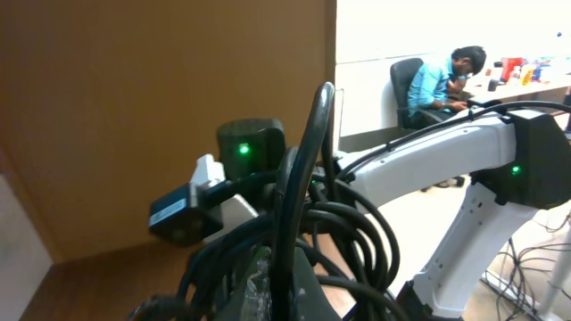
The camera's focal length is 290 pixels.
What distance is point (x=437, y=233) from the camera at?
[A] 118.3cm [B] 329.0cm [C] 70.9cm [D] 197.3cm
D
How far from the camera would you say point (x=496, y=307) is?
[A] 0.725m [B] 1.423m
B
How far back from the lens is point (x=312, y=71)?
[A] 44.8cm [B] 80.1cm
B
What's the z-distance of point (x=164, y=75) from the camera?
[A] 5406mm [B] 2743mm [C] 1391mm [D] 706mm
D
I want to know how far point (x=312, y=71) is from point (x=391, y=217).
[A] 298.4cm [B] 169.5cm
B
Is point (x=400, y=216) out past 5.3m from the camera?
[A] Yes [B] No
B
